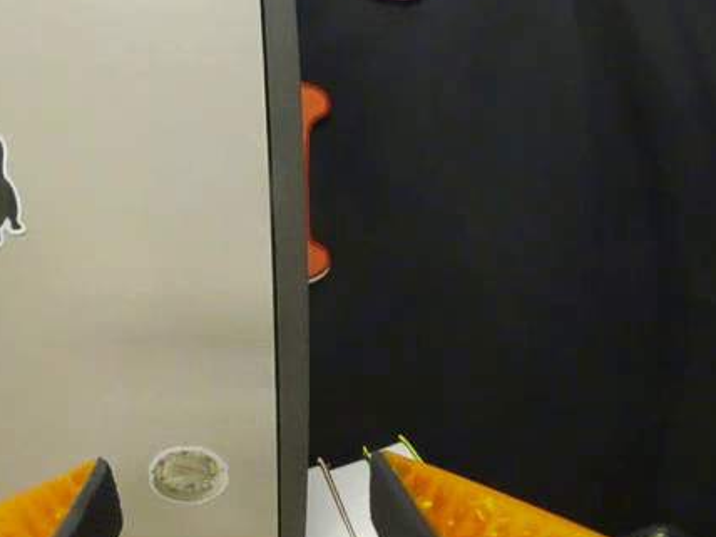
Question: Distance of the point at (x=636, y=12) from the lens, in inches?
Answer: 28.4

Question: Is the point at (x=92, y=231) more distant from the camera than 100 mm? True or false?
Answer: true

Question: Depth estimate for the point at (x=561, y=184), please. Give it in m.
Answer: 0.827

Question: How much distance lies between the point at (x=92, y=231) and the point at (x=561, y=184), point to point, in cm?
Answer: 77.6

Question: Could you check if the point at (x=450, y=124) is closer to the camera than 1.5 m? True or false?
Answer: true

